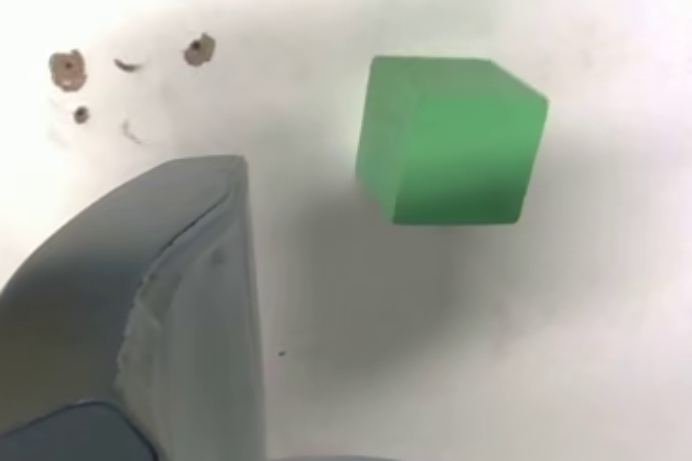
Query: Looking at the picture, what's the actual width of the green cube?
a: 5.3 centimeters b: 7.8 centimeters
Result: a: 5.3 centimeters
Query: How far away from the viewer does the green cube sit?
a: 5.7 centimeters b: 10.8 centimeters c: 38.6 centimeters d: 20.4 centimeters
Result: d: 20.4 centimeters
